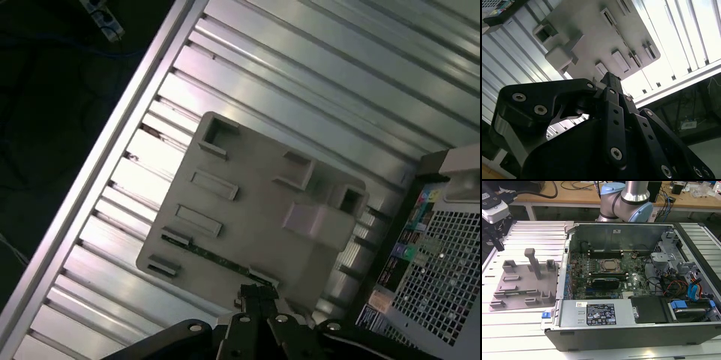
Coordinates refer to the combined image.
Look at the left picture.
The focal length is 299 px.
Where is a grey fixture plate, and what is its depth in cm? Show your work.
Position in the image: (248, 203)
Edges: (169, 188), (334, 264)
Apparent size = sqrt((334 - 169)**2 + (264 - 188)**2) = 182 px
Real size ~ 21.7 cm
Depth = focal length * real size / apparent size = 299 * 21.7 / 182 = 35.6 cm
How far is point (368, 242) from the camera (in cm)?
36.4
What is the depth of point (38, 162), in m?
1.15
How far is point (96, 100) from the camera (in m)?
1.16
